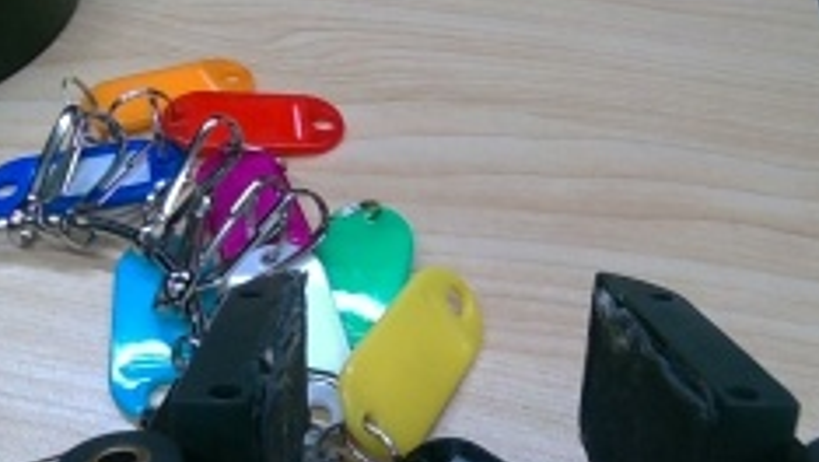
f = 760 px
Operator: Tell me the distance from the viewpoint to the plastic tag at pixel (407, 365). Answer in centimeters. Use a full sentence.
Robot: Along the camera's viewing axis, the plastic tag at pixel (407, 365) is 14.6 cm out.
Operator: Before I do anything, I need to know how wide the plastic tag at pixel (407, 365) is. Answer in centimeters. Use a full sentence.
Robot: The width of the plastic tag at pixel (407, 365) is 2.0 cm.
